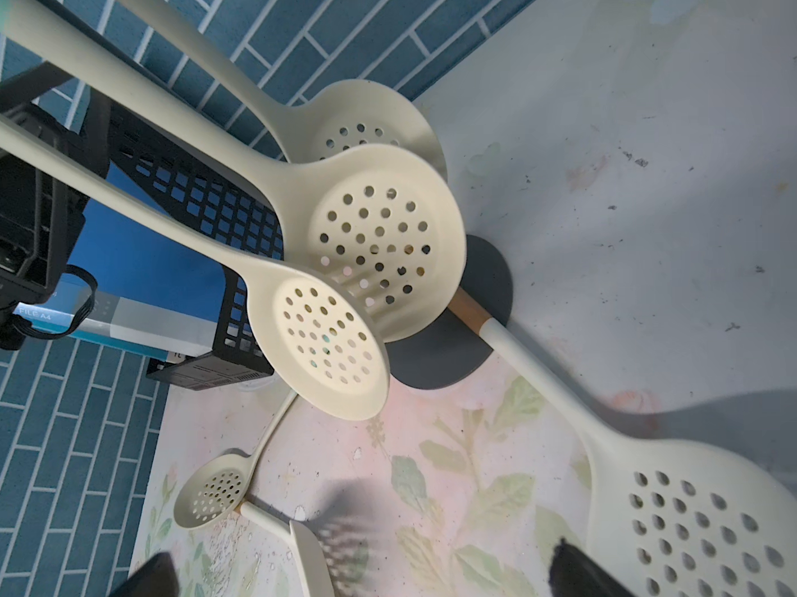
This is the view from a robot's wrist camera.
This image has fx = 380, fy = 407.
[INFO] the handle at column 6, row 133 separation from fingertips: 7.1 inches.
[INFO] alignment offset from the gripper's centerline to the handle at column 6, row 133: Left: 5.0 inches; up: 3.6 inches.
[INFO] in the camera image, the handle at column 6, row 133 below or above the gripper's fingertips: Above.
